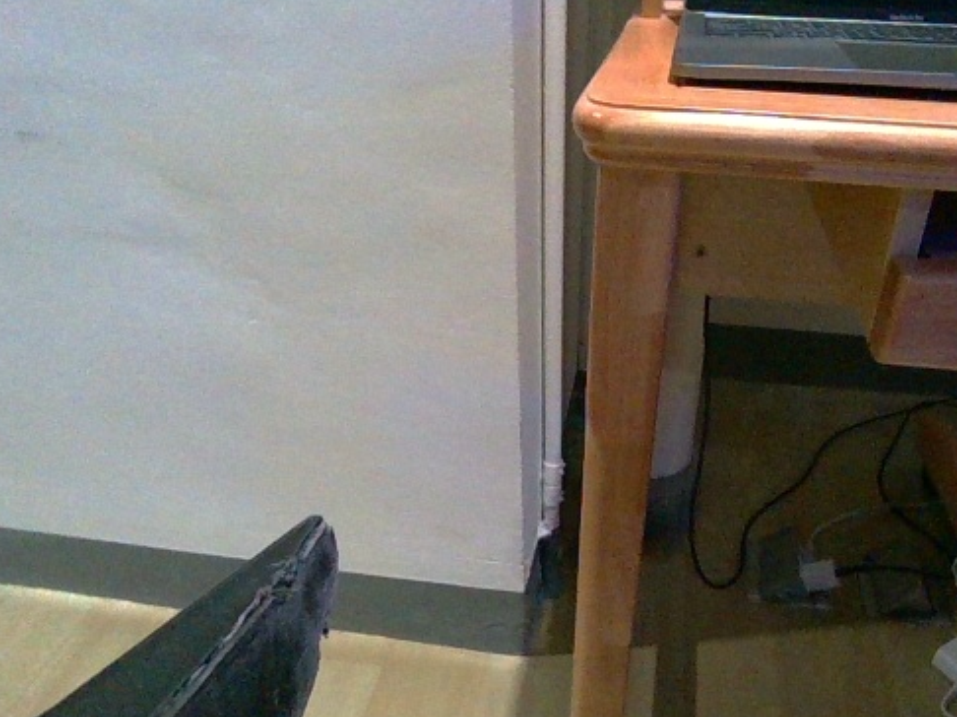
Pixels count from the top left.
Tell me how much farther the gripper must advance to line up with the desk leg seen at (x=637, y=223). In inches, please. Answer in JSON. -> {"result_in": 10.8}
